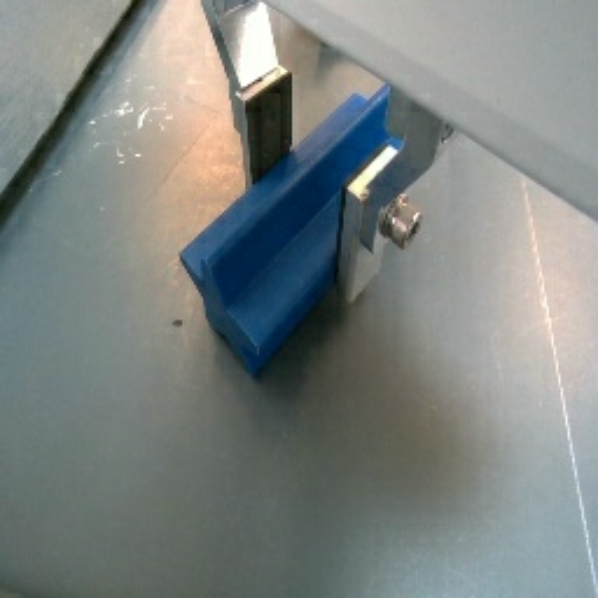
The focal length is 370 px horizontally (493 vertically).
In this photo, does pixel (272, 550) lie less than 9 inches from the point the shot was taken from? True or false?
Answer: True.
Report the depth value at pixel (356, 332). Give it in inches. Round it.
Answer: About 6 inches.
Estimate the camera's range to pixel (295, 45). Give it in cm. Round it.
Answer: About 24 centimeters.
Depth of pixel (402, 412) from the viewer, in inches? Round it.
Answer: About 5 inches.
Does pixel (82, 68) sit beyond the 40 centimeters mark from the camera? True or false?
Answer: False.
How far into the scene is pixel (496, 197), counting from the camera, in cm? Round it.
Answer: About 17 centimeters.
